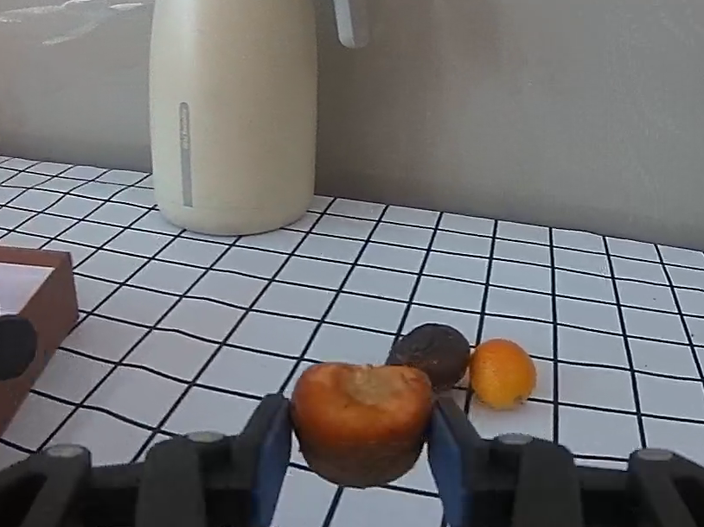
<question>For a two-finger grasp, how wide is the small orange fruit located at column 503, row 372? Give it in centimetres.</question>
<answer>about 3.3 centimetres</answer>
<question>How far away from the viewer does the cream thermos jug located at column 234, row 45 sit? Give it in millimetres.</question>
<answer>about 433 millimetres</answer>
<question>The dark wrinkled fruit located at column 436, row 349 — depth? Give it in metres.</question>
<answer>about 0.320 metres</answer>
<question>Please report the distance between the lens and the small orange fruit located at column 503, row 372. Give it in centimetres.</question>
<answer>about 31.1 centimetres</answer>
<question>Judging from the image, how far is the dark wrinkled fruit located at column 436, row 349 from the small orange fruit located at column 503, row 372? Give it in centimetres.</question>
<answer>about 3.6 centimetres</answer>
